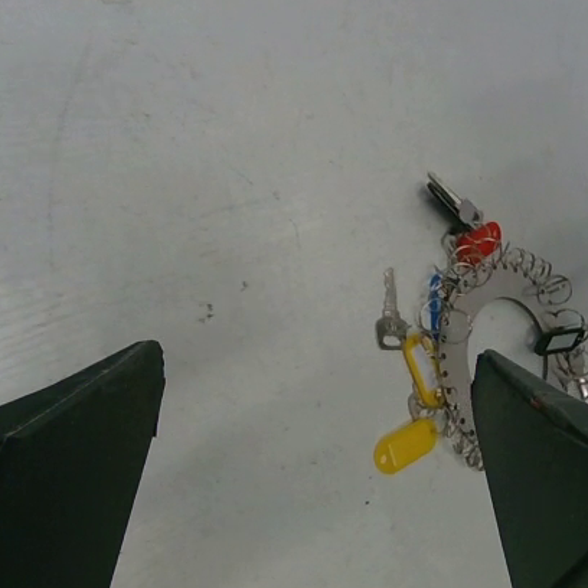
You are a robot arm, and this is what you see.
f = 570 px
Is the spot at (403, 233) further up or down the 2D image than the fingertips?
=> up
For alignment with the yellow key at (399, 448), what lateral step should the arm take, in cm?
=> right: 4.4
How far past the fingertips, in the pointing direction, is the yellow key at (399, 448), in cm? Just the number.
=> 6.5
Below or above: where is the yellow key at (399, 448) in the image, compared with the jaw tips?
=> below
